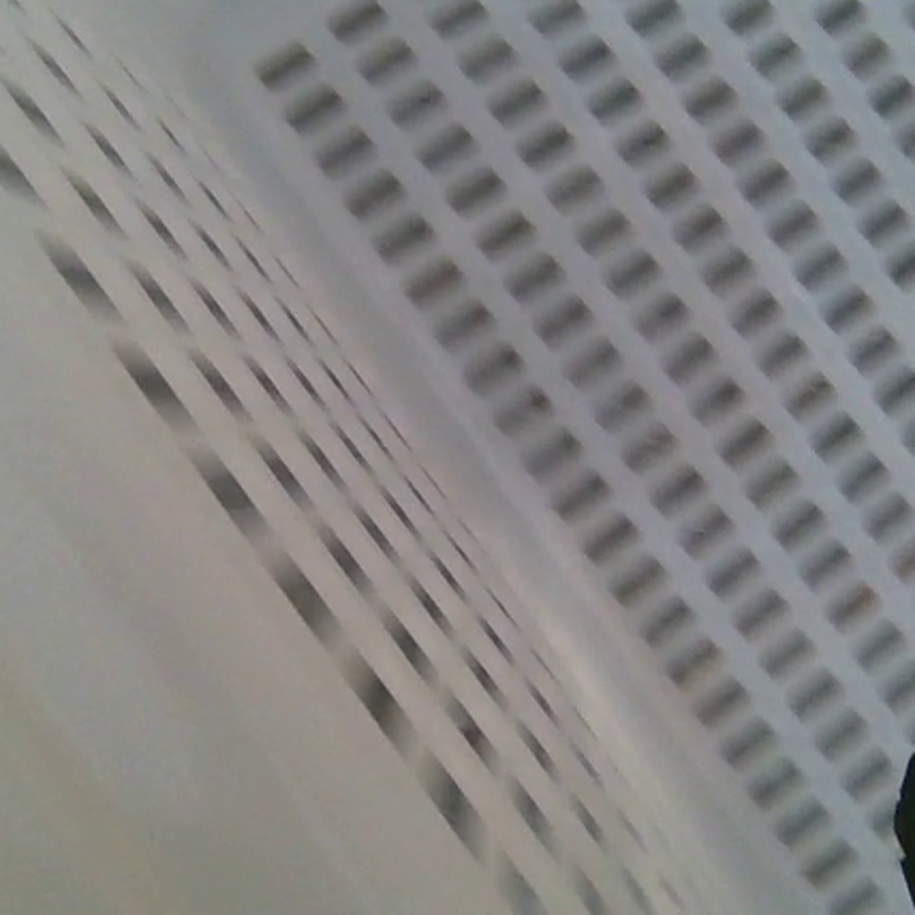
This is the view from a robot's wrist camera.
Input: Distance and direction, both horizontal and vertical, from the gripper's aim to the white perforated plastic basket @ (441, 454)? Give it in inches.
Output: 0.3 inches to the left and 0.5 inches up.
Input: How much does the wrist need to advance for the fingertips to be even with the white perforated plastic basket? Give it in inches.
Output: Approximately 2.6 inches.
